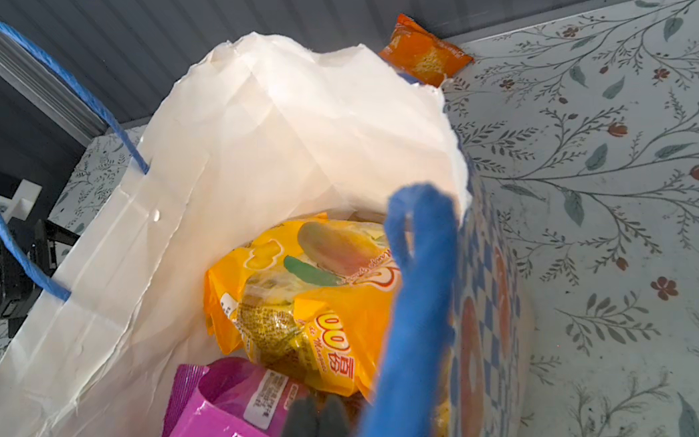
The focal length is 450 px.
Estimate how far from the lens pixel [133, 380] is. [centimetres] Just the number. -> 26.4
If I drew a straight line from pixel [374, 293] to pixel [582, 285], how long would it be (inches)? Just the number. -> 8.8
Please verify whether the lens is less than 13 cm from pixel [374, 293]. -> no
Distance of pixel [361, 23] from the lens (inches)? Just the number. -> 24.9
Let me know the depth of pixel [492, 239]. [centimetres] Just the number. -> 18.1
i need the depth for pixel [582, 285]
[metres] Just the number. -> 0.393
